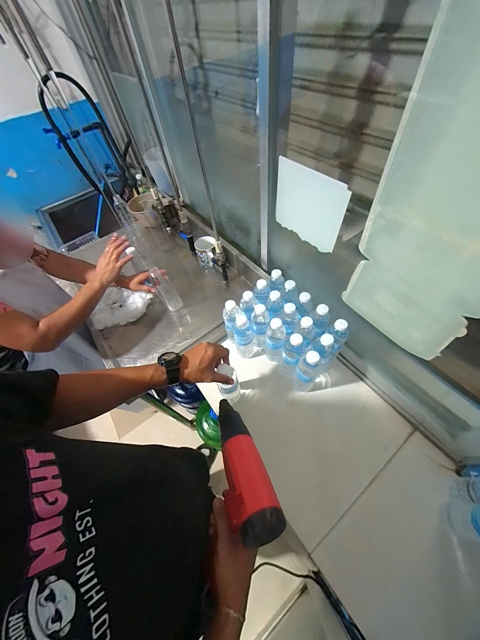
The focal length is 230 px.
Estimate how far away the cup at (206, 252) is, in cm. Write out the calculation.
Endpoints: (205, 236), (205, 269)
Physical size ≈ 14.0 cm
Apparent size = 269 - 236 = 33 px
Depth = focal length · physical size / apparent size = 230 · 14.0 / 33 = 97.6 cm
